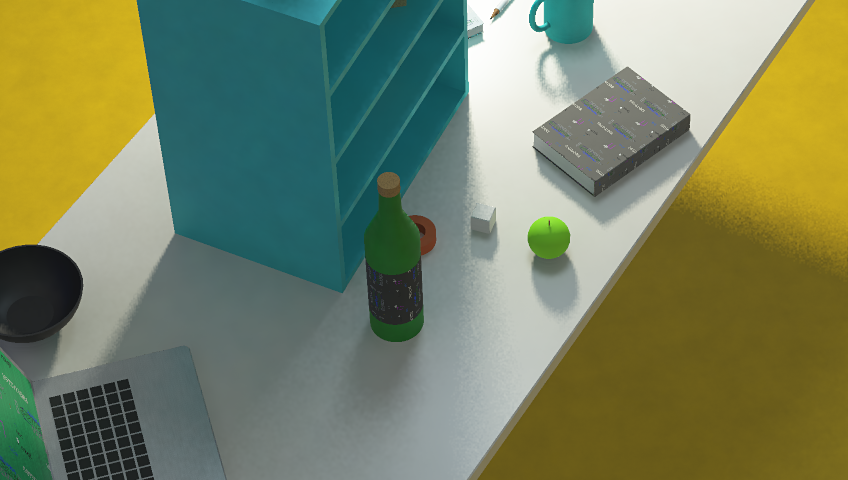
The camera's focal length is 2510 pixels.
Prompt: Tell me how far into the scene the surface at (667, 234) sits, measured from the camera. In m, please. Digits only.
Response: 4.52

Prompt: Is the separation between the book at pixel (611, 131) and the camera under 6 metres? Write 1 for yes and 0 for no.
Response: 1

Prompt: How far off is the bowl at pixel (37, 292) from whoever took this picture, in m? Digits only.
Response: 3.58

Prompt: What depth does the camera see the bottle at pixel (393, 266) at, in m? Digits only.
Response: 3.38

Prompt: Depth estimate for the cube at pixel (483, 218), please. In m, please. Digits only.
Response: 3.61

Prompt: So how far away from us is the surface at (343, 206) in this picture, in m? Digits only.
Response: 3.48

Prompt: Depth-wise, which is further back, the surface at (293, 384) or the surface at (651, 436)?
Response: surface at (651, 436)

